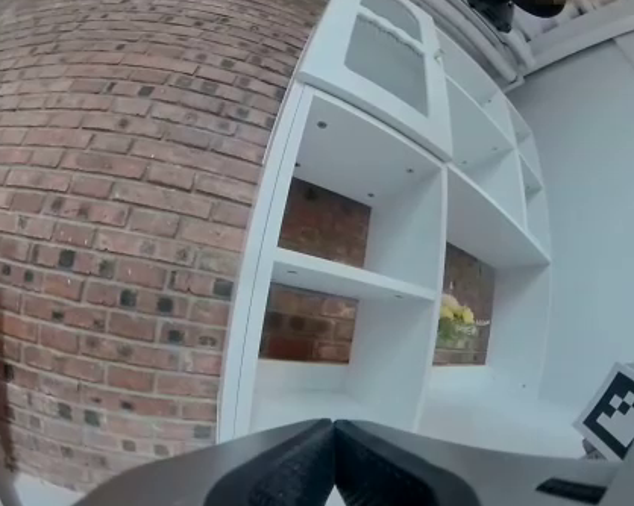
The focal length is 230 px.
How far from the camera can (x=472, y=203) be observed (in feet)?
1.563

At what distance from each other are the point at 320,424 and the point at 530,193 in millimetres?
1156

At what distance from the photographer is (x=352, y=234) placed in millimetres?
653

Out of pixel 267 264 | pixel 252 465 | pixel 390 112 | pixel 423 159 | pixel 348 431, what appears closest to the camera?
pixel 252 465

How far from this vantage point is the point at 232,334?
21.0cm

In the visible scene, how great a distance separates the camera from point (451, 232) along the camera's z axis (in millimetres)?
644

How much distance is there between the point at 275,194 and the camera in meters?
0.255

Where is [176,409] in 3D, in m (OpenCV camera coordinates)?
(-0.329, 0.339, 0.395)

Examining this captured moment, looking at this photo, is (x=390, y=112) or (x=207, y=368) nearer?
(x=390, y=112)

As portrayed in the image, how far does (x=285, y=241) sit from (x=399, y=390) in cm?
41.8

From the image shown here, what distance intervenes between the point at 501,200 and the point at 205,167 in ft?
2.796

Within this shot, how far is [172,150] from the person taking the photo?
0.503m

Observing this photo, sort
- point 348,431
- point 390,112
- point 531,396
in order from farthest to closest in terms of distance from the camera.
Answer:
1. point 531,396
2. point 390,112
3. point 348,431

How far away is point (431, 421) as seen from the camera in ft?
1.142

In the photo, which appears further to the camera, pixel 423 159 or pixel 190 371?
pixel 190 371

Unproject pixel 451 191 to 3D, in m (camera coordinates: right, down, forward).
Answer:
(0.289, -0.145, 0.461)

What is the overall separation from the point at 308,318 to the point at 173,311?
12.52 inches

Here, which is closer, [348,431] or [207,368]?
[348,431]

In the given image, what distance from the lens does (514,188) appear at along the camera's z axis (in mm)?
582

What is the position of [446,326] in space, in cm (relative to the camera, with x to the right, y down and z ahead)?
(31.2, 16.7, 47.7)

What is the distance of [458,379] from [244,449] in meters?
0.853

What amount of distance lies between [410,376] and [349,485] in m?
0.300

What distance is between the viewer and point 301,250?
58.3 centimetres
